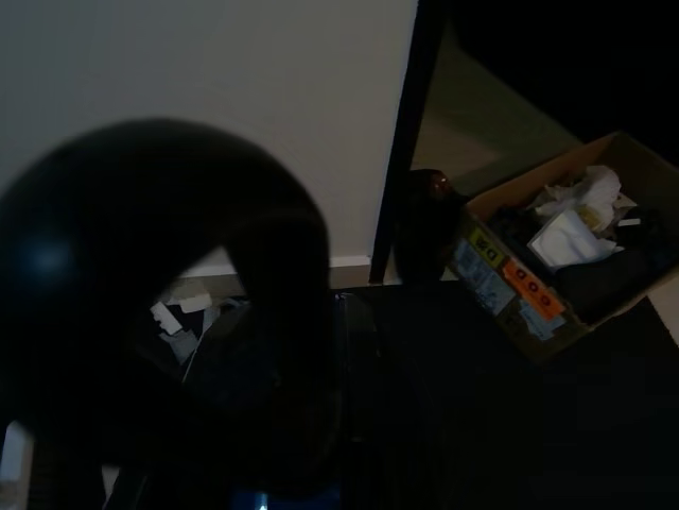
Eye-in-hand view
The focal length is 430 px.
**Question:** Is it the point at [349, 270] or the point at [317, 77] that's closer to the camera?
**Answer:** the point at [317, 77]

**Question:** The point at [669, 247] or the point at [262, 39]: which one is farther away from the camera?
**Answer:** the point at [669, 247]

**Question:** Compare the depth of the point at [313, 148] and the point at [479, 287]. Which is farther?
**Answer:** the point at [479, 287]

